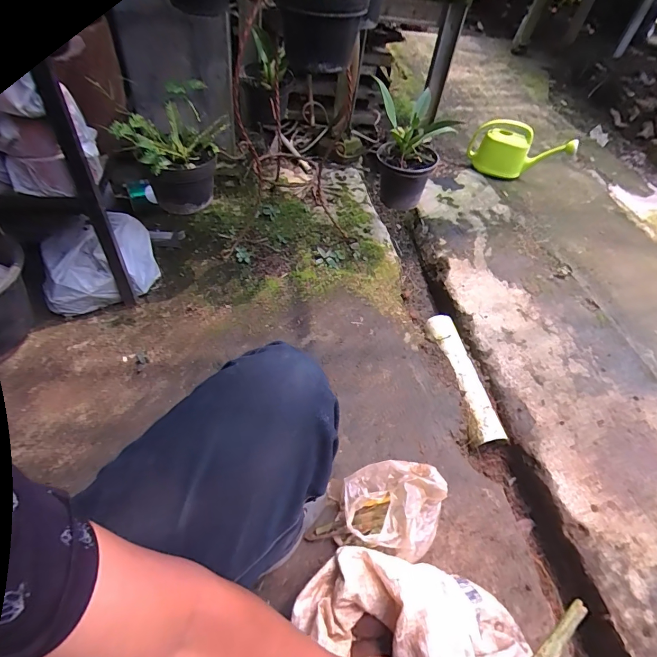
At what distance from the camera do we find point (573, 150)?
160.5 centimetres

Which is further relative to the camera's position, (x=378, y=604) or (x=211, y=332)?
(x=211, y=332)

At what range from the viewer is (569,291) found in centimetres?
124.6

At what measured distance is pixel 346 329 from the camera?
1065 millimetres

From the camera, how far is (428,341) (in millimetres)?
1102

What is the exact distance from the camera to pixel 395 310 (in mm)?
1169

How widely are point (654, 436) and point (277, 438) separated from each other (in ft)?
3.267

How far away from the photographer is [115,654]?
0.268 meters

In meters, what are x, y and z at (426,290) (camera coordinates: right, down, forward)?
(0.333, -0.129, 1.335)

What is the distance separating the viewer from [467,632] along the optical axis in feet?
1.885

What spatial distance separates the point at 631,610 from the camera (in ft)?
2.299

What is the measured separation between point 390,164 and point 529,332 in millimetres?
617

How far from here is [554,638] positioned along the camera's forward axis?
1.779 ft

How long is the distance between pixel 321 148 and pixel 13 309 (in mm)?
1252

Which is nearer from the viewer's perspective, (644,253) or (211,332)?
(211,332)

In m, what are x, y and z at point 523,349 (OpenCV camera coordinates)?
(0.536, 0.057, 1.076)

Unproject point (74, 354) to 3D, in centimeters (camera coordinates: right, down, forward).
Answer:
(-60.5, 6.2, 93.2)

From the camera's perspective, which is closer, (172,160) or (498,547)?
(498,547)

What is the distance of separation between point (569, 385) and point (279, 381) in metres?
0.923

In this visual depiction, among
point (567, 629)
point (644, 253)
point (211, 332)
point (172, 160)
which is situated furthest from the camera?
point (644, 253)

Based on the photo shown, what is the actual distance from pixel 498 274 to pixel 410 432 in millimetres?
671

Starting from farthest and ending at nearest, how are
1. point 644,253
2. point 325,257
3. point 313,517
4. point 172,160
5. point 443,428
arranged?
point 644,253 → point 325,257 → point 443,428 → point 172,160 → point 313,517

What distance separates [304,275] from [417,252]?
0.465 meters
